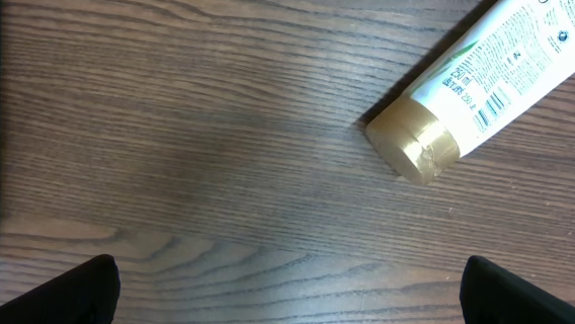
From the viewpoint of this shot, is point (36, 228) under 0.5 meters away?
Yep
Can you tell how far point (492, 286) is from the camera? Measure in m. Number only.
0.076
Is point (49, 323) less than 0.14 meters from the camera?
Yep
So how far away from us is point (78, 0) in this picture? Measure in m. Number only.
0.206
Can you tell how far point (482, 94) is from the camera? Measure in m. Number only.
0.170
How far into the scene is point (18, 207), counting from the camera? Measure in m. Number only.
0.232
